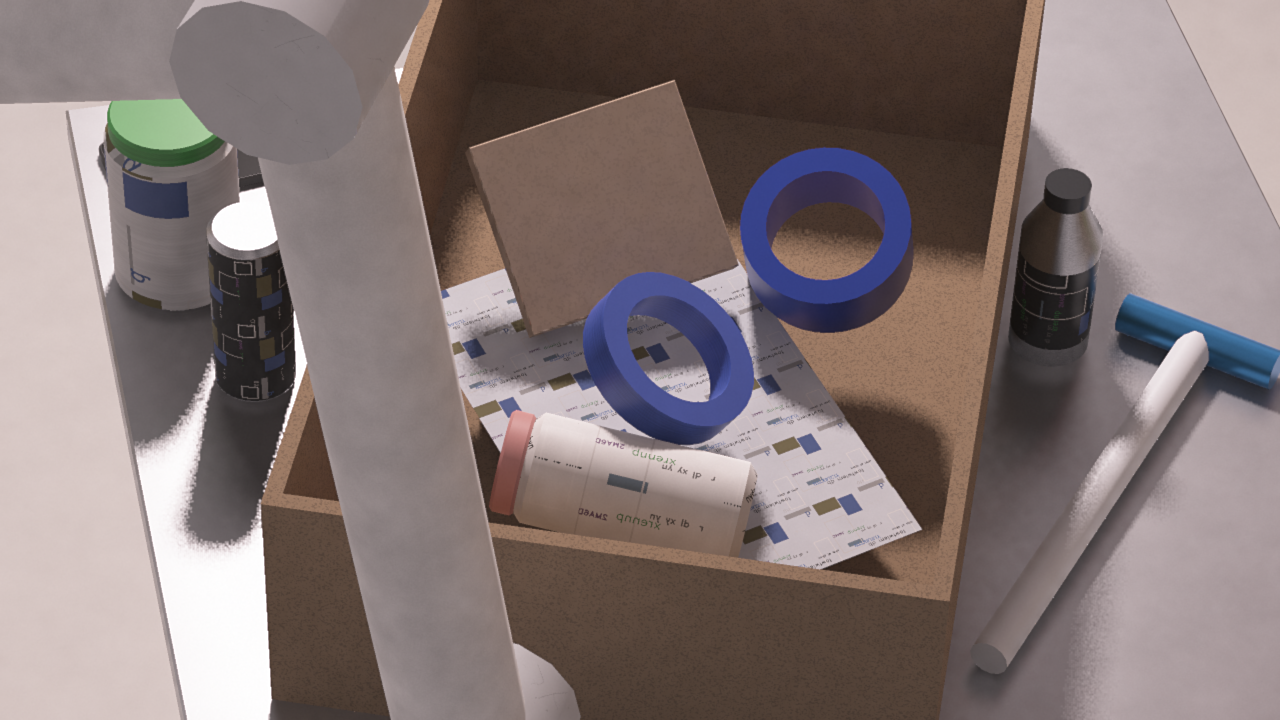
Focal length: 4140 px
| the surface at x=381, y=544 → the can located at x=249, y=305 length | 51 cm |
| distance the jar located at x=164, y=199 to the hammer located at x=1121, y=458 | 64 cm |
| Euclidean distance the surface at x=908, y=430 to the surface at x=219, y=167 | 48 cm |
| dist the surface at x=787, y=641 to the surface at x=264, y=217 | 47 cm |
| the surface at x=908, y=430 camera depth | 268 cm |
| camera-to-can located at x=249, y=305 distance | 262 cm |
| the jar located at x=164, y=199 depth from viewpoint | 267 cm |
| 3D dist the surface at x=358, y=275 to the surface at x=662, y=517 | 51 cm |
